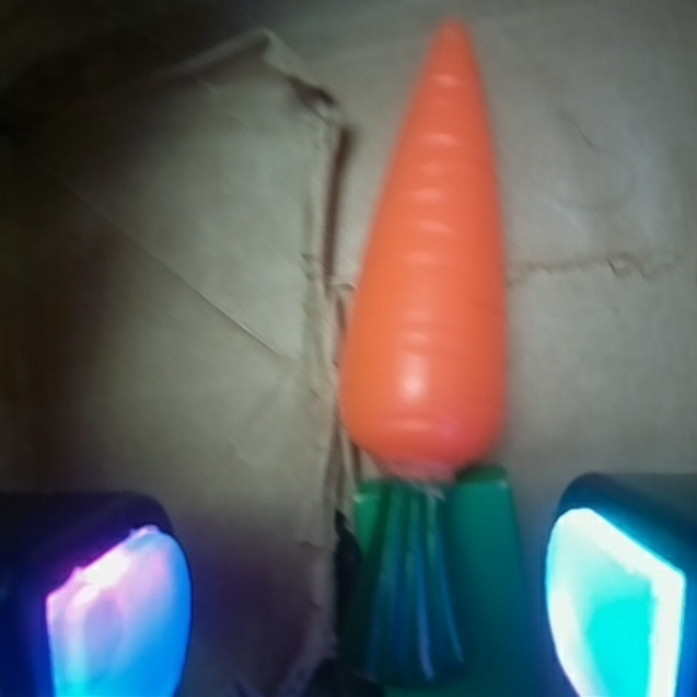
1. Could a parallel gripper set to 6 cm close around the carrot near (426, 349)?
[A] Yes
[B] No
A
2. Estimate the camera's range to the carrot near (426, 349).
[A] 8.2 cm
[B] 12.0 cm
A
